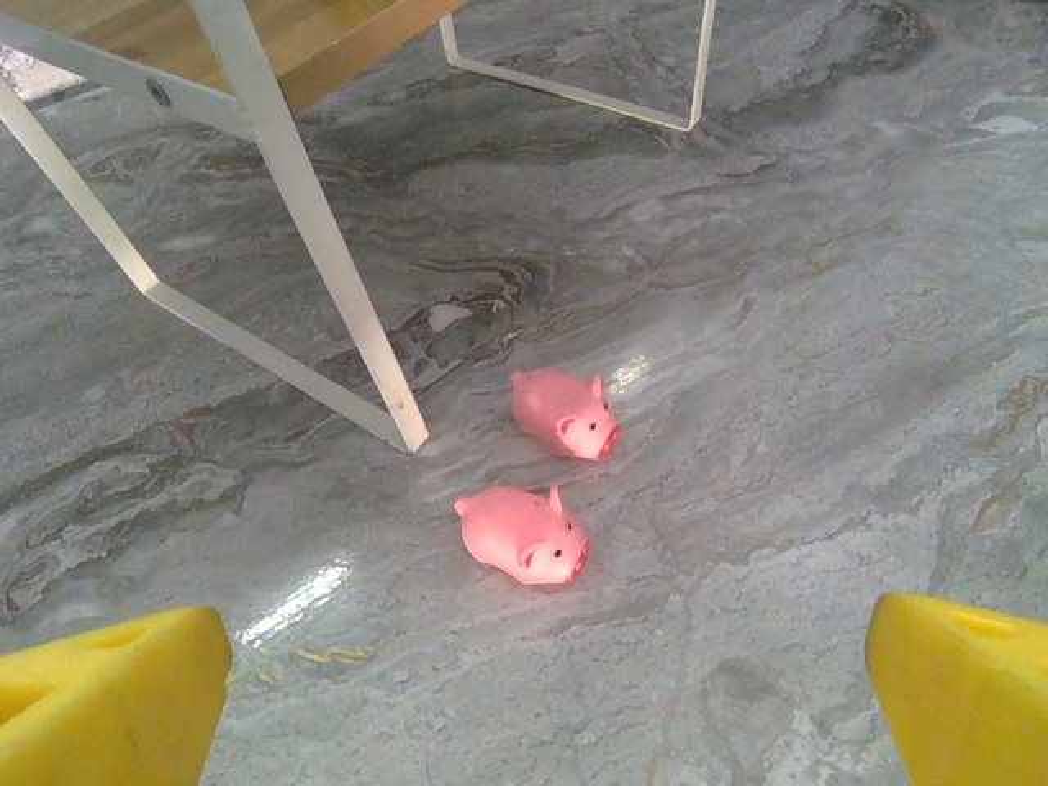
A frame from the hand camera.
Prompt: From where this photo was taken, how far away is the pig near (521, 533)?
Response: Approx. 22.8 centimeters

Prompt: Ignore everything else; how wide is the pig near (521, 533)?
Response: Approx. 4.5 centimeters

Prompt: Please report the distance between the lens and the white shelf leg near (624, 107).
Response: Approx. 43.3 centimeters

